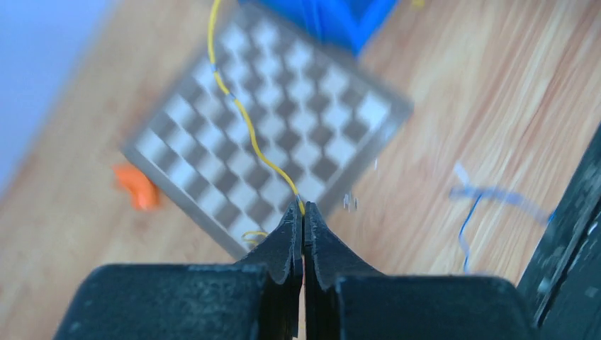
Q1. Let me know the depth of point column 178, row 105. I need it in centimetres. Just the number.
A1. 42.3

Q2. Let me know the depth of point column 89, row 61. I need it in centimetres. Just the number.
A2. 48.3

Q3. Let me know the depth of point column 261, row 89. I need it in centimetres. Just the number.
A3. 40.7

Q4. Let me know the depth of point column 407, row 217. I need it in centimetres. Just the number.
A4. 38.4

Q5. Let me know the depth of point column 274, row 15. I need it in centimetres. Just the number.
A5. 41.8

